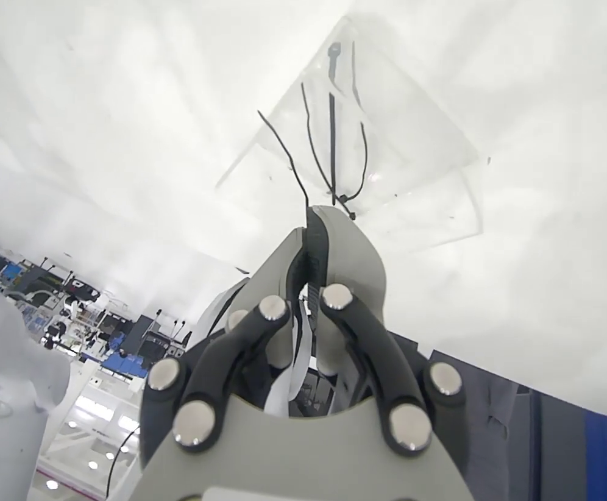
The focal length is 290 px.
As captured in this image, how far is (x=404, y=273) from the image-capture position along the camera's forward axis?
0.235 metres

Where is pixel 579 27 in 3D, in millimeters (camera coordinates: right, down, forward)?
(86, -69, 79)

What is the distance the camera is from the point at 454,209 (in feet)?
0.527

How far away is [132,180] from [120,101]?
0.096m

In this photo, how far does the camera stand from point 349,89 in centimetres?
12.2

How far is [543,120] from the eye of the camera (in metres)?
0.106

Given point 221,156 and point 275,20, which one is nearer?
point 275,20

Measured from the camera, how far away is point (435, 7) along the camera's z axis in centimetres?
8.8

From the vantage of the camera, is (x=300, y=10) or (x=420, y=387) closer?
(x=420, y=387)

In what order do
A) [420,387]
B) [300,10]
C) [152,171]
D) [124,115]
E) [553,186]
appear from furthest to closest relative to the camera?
1. [152,171]
2. [124,115]
3. [553,186]
4. [300,10]
5. [420,387]

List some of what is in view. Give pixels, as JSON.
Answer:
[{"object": "black zip tie", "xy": [290, 158]}, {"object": "clear tray", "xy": [423, 161]}]

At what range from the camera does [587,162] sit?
11.4 centimetres

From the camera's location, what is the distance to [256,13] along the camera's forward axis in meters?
0.106

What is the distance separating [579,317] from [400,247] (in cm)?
13.8

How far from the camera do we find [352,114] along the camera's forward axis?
0.431 ft

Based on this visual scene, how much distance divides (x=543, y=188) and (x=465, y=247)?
0.059 metres

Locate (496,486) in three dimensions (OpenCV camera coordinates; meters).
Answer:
(0.371, 0.451, 0.556)

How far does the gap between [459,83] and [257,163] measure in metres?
0.116
